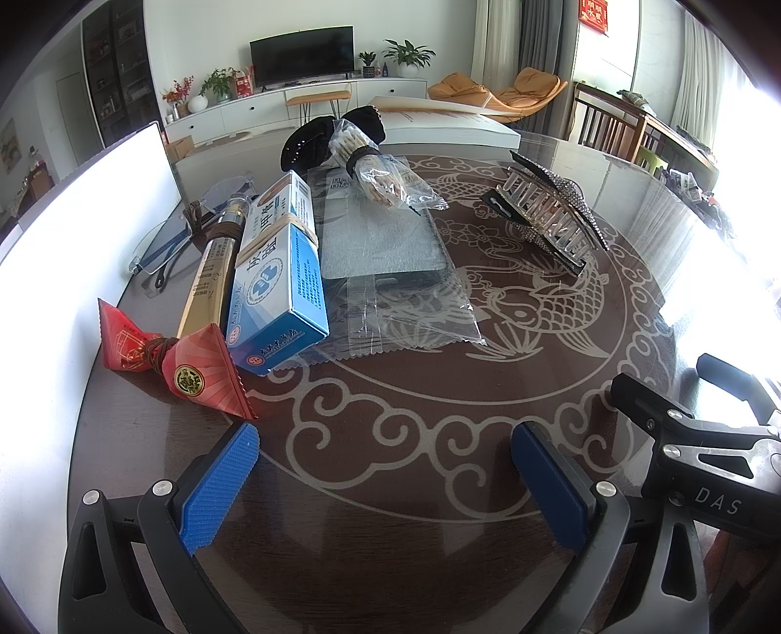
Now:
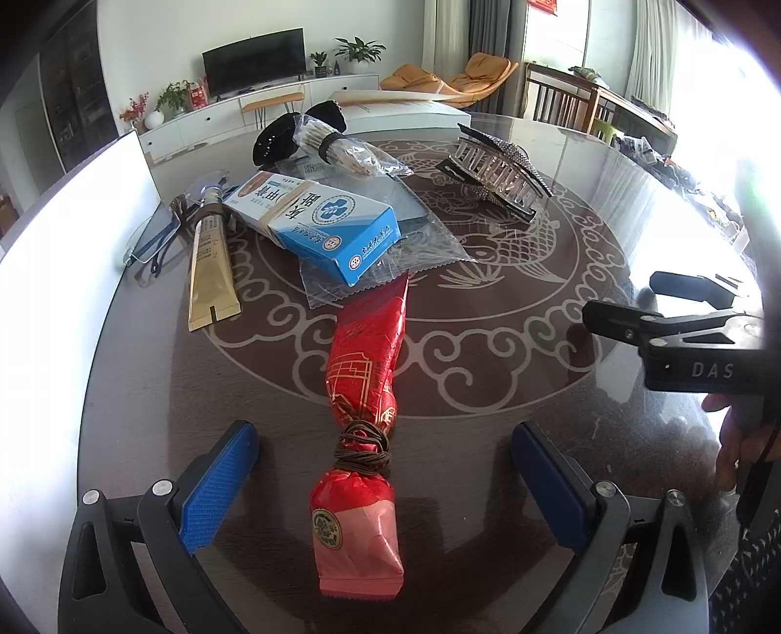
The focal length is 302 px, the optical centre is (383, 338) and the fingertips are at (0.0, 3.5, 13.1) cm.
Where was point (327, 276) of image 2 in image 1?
[337, 329]
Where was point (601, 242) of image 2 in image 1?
[649, 303]
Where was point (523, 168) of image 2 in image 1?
[577, 211]
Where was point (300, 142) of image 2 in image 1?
[334, 150]
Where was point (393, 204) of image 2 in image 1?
[411, 248]
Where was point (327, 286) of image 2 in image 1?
[337, 340]
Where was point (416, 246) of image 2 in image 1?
[447, 300]
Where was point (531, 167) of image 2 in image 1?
[586, 209]
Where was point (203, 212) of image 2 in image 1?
[215, 232]
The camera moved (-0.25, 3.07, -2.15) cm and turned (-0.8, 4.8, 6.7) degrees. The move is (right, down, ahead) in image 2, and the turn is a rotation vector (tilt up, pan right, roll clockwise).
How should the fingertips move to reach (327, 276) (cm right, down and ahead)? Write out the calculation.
Match in image 1: (337, 329)
Lens distortion: small
Corrected for the turn = (337, 329) rotated by (0.8, -4.8, -6.7) degrees = (310, 332)
Parallax in y = 332 − 276 = 56 px
Pixels from centre = 332 − 338 = -6 px
Depth = (focal length × move down − pixels from centre × move ahead) / parallax = (302 × 3.07 − (-6) × (-2.15)) / 56 = (927.14 − 12.9) / 56 = 914.24 / 56 = 16.3 cm
Right of the camera = (x − centre x) × depth / focal length = (327 − 383) × 16.3 / 302 = -3.0 cm
Down from the camera = (y − centre y) × depth / focal length = (276 − 338) × 16.3 / 302 = -3.3 cm
From the fingertips = (right, down, depth) − fingertips = (-3.0, -3.3, 16.3) − (0.0, 3.5, 13.1) = (-3.0, -6.8, 3.2) cm
Would the fingertips close on that exact spot? no
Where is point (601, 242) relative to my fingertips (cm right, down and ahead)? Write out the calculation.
Match in image 1: (649, 303)
Lens distortion: too large to triangulate
Depth by eye ≈ 19.8 cm
Right of the camera ≈ 18.7 cm
Down from the camera ≈ -8.3 cm
From the fingertips = (right, down, depth) − fingertips = (18.7, -8.3, 19.8) − (0.0, 3.5, 13.1) = (18.7, -11.8, 6.7) cm
Would the fingertips close on that exact spot? no
